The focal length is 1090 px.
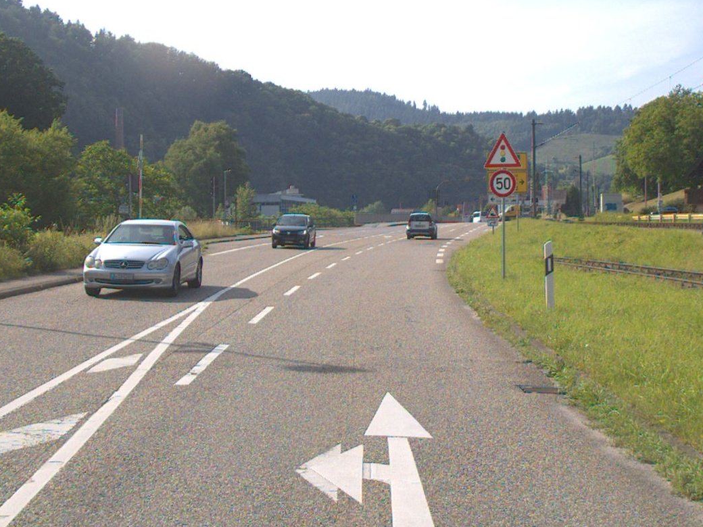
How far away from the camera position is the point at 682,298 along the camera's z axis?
1656 cm

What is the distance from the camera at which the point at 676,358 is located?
936 centimetres

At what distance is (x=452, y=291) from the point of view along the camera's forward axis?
71.5 ft

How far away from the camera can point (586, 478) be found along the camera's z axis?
20.8ft

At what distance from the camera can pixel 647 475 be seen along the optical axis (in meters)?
6.49

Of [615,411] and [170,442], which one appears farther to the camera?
[615,411]

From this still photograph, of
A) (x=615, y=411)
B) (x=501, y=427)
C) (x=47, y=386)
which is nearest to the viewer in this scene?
(x=501, y=427)

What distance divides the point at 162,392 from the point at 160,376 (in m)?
0.65

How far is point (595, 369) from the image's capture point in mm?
10023

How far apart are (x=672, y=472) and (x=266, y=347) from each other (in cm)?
624

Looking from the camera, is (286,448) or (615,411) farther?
(615,411)

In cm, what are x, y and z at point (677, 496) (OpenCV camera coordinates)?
(182, 124, 610)

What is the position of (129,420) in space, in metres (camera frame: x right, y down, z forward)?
(-1.57, 1.06, 7.80)

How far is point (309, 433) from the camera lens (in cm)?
750

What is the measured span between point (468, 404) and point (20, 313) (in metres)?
8.88

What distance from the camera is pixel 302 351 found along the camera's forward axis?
38.6 ft

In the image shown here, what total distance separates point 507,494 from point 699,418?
2.08 metres

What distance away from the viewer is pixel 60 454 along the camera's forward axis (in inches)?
264

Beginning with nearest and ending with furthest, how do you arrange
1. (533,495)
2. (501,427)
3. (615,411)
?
(533,495), (501,427), (615,411)

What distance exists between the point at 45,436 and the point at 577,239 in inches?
1545

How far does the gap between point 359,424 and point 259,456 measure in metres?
1.13

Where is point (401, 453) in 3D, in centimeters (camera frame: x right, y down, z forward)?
(32, 114, 693)

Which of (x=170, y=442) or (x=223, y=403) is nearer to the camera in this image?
(x=170, y=442)
